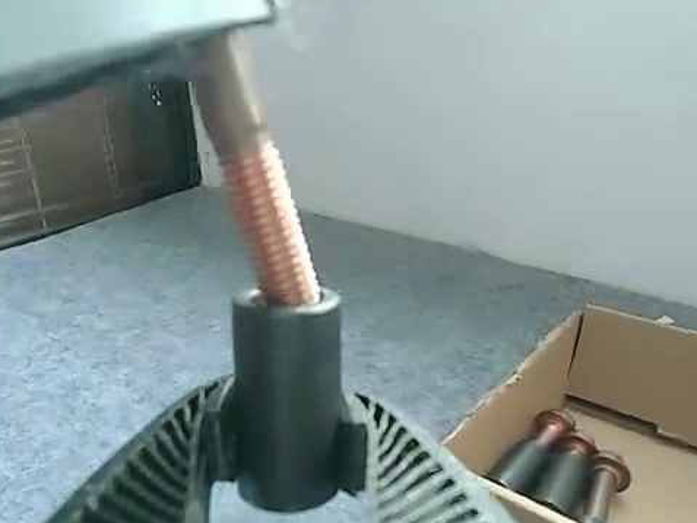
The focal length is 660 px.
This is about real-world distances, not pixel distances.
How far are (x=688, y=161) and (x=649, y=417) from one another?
187mm

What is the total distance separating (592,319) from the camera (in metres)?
0.35

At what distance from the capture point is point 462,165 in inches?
21.72

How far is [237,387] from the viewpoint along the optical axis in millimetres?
110

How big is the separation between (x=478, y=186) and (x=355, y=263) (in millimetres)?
120

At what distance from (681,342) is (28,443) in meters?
0.35

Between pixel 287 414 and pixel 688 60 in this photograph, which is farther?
pixel 688 60

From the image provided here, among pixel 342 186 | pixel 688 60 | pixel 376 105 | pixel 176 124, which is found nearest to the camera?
pixel 688 60

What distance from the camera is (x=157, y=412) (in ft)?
1.25

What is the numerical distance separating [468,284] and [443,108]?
0.484ft

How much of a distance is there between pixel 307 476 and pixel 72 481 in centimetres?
27.1

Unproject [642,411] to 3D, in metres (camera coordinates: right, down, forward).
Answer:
(0.149, 0.076, 0.339)

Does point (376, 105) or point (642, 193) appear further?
point (376, 105)

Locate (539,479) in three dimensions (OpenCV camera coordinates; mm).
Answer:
(85, 98, 297)

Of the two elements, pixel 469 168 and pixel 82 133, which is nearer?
pixel 469 168

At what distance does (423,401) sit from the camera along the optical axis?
0.38 meters

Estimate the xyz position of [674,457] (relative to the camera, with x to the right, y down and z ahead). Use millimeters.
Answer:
(157, 95, 322)

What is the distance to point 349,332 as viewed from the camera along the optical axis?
455mm

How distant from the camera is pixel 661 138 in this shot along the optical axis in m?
0.44

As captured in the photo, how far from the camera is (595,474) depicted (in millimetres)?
296

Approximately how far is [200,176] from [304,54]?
24.6 centimetres

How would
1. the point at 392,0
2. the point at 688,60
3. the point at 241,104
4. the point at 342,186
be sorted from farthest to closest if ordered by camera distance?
the point at 342,186, the point at 392,0, the point at 688,60, the point at 241,104

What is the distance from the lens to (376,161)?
2.014ft
